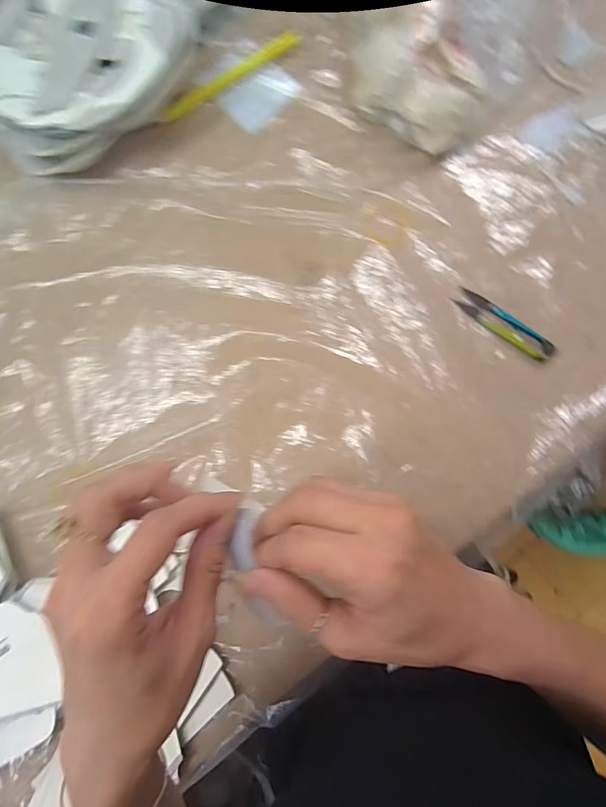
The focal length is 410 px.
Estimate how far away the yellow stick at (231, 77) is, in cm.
41.3
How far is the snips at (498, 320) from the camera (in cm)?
36.5
